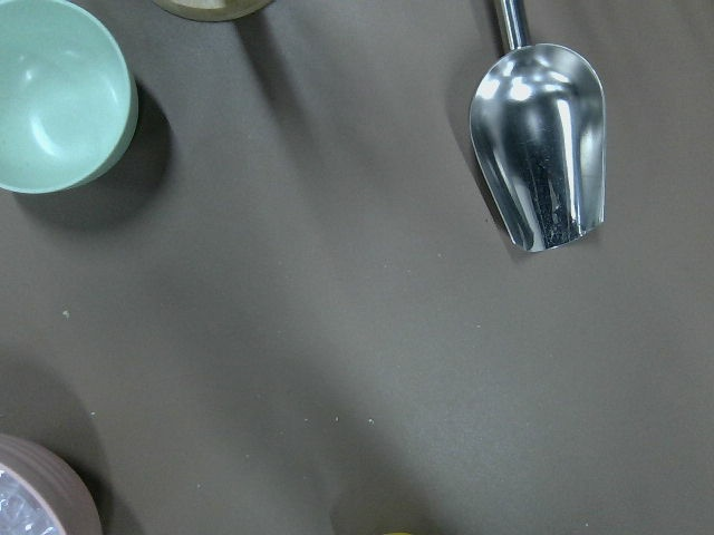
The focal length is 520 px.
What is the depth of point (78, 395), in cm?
41.0
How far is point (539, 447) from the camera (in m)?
0.407
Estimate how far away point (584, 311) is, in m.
0.403
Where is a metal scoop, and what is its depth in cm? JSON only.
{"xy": [539, 100], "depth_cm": 36.3}
